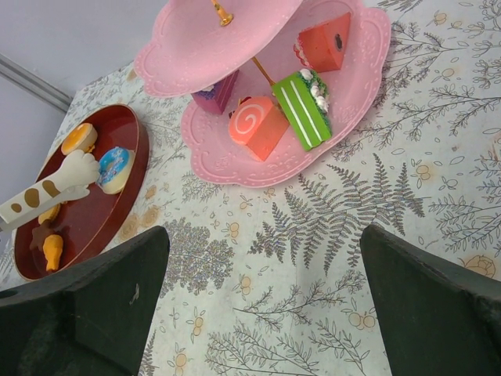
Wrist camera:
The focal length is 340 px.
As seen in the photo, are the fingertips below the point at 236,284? No.
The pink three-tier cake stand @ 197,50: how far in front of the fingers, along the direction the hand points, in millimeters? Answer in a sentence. Depth-wise, along the approach, the pink three-tier cake stand @ 197,50 lies in front of the fingers by 225 millimeters.
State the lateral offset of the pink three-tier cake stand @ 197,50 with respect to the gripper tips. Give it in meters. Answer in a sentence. Lining my fingers up with the pink three-tier cake stand @ 197,50 takes a sideways move of 0.064 meters to the left.
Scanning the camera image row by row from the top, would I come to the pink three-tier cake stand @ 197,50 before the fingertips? Yes.
